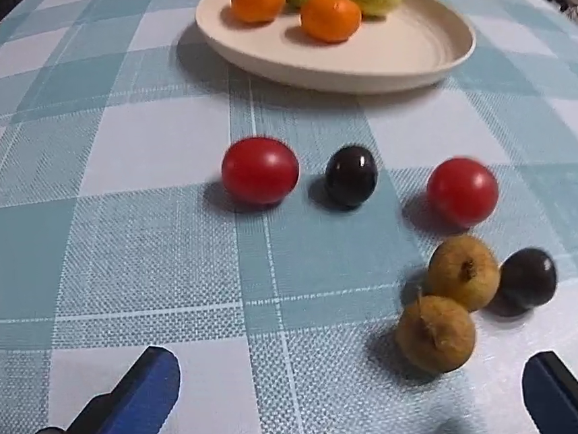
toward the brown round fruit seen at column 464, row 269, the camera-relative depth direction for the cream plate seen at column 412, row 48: closer
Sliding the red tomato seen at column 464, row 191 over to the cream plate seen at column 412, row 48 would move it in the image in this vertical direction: up.
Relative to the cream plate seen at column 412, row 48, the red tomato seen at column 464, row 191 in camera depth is closer.
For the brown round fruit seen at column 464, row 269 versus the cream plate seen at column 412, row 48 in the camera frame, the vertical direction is down.
